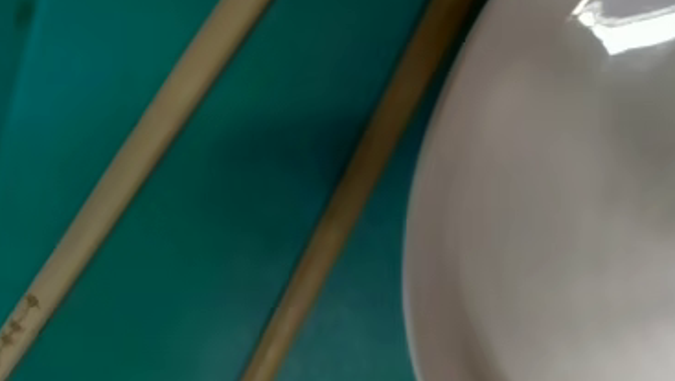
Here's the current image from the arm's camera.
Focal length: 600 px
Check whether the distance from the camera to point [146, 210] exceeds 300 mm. no
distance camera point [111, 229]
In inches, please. Along the camera's viewing axis, point [111, 229] is 6 in out.
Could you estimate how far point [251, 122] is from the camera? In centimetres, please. Relative to the camera, point [251, 122] sits at a depth of 13 cm.
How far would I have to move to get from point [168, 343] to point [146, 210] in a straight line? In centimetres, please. The estimated distance from point [146, 210] to point [168, 343] is 3 cm.
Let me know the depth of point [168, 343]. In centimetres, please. Seen from the camera, point [168, 343] lies at a depth of 15 cm.
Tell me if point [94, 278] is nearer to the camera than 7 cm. no
